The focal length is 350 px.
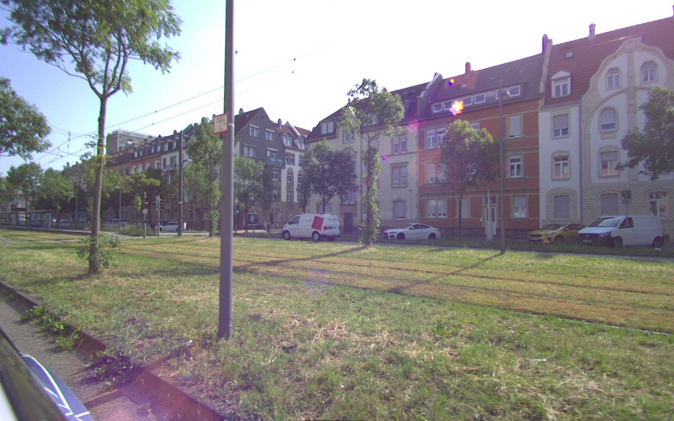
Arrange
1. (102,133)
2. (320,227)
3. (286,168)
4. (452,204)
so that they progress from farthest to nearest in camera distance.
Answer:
(286,168), (452,204), (320,227), (102,133)

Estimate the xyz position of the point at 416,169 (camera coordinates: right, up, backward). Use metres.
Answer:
(8.94, 4.06, -37.14)

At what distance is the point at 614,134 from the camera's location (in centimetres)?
2681

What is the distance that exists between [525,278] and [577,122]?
87.2 feet

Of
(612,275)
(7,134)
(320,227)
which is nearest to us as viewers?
(612,275)

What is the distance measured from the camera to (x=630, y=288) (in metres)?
7.05

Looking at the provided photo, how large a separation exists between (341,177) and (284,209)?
3449 cm

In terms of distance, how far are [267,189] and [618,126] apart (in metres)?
32.9

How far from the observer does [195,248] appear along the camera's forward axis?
18113 mm

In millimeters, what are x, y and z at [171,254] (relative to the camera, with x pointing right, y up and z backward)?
(-6665, -1848, -14567)

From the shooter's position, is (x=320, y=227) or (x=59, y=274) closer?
(x=59, y=274)

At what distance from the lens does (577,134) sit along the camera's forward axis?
92.9ft

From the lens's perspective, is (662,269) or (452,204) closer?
(662,269)

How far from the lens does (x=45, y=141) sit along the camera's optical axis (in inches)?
686

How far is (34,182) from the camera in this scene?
54.5 meters

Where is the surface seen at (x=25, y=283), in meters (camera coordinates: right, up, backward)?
(-6.08, -1.44, -6.97)

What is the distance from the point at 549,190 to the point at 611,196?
161 inches

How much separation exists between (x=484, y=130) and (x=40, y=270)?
25.0 m

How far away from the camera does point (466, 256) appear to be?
1217 centimetres

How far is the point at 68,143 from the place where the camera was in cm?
2229

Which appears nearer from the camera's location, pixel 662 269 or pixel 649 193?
pixel 662 269

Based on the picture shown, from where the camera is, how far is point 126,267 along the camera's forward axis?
32.5 feet

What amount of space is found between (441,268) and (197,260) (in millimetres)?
8118
